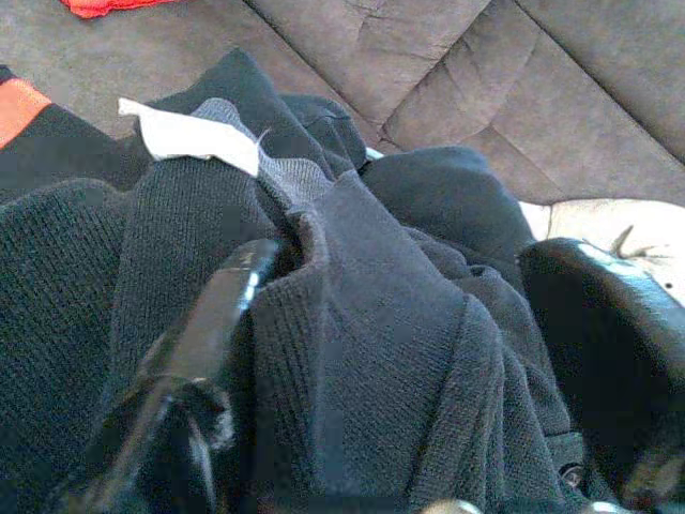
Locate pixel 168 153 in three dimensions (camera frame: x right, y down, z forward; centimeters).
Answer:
(-4.3, -2.4, 10.4)

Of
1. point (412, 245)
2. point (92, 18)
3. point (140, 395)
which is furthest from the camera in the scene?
point (92, 18)

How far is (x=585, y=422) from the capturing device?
79 mm

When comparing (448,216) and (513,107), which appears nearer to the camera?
(448,216)

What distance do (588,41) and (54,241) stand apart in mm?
781

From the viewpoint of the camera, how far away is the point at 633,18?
63.0cm

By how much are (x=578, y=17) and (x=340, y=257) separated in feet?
2.403

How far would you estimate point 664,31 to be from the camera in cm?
63.1

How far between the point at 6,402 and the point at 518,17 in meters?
0.776

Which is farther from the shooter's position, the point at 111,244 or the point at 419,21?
the point at 419,21

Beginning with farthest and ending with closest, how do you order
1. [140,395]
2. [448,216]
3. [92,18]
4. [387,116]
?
1. [387,116]
2. [92,18]
3. [448,216]
4. [140,395]

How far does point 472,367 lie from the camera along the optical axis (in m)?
0.093

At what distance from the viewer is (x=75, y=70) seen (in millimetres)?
485

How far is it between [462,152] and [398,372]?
0.162m

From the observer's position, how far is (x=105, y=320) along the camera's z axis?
90 mm

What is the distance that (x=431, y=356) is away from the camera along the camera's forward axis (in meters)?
0.095

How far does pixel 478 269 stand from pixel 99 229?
0.413 ft

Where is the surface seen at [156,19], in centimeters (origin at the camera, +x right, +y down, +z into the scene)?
(-25.8, -32.3, 59.1)

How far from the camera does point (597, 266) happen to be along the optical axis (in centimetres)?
7.7

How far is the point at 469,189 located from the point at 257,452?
0.171 m

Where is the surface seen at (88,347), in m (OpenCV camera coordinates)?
(-0.052, 0.019, 0.087)

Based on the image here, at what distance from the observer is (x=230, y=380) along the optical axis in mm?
61

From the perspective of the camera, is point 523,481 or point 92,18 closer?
point 523,481
